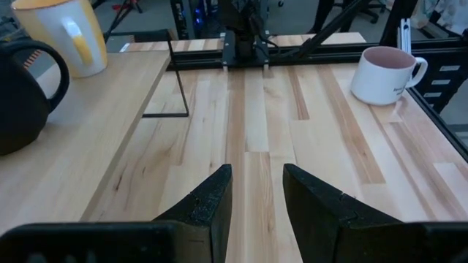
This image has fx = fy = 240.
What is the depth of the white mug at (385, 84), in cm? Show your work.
Physical size: about 12.5 cm
Endpoints: (378, 105), (399, 48)
Apparent size = sqrt((399 - 378)^2 + (105 - 48)^2) = 61 px
Depth = focal length * physical size / apparent size = 240 * 12.5 / 61 = 49.2 cm
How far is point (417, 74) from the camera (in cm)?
49.5
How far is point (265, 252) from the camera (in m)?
0.308
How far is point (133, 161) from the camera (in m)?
0.432
